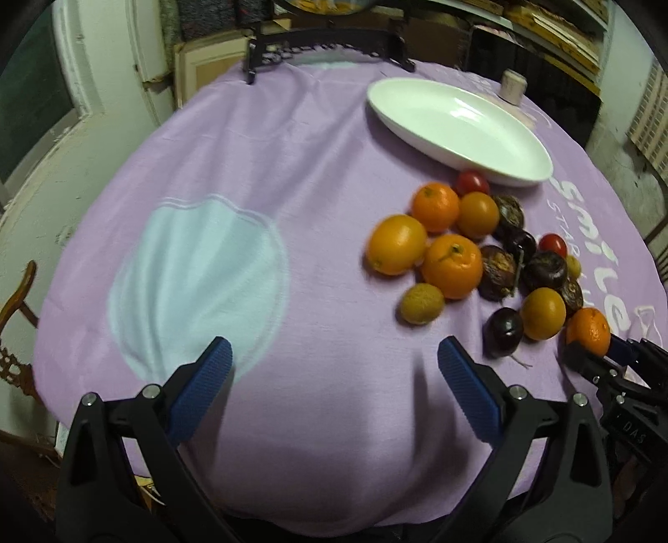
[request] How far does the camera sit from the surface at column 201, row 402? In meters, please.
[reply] around 0.076m
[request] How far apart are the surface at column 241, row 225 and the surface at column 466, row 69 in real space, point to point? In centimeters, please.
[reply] around 133.8cm
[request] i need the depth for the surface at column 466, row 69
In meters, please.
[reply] around 0.844m
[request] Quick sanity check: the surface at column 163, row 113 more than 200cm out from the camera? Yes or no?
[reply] no
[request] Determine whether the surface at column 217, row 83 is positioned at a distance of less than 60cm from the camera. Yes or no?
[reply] yes
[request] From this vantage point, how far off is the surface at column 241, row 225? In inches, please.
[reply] around 7.0in
